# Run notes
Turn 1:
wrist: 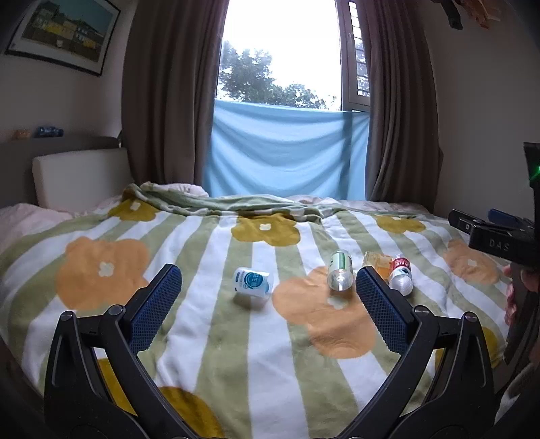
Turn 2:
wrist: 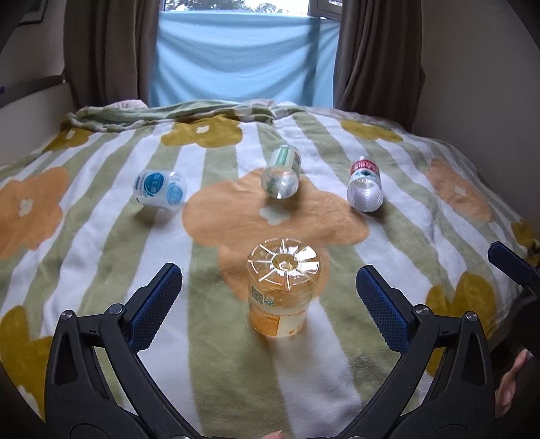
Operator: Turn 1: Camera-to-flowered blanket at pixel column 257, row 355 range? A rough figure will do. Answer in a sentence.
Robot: The camera's distance to the flowered blanket at pixel column 257, row 355 comes out to 29 cm.
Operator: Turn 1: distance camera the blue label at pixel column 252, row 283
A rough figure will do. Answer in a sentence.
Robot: Measured from the camera, the blue label at pixel column 252, row 283 is 43 cm away.
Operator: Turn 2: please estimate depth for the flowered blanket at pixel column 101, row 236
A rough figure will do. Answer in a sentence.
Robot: From where the picture was taken, the flowered blanket at pixel column 101, row 236 is about 23 cm away.
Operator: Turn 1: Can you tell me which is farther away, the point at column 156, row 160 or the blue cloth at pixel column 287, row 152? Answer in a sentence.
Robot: Depth comparison of the point at column 156, row 160 and the blue cloth at pixel column 287, row 152: the farther is the blue cloth at pixel column 287, row 152.
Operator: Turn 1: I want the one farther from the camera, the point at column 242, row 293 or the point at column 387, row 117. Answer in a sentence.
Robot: Between the point at column 242, row 293 and the point at column 387, row 117, the one lying at greater depth is the point at column 387, row 117.
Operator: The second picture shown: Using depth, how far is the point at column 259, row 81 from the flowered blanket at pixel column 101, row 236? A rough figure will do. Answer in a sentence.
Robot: The estimated distance from the flowered blanket at pixel column 101, row 236 to the point at column 259, row 81 is 111 cm.
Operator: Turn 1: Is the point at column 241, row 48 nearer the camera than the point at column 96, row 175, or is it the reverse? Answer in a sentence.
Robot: Depth-wise, of the point at column 241, row 48 and the point at column 96, row 175, the nearer is the point at column 96, row 175.
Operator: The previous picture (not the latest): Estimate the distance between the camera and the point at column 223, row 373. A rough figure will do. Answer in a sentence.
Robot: Relative to the camera, the point at column 223, row 373 sits at a depth of 24 cm.
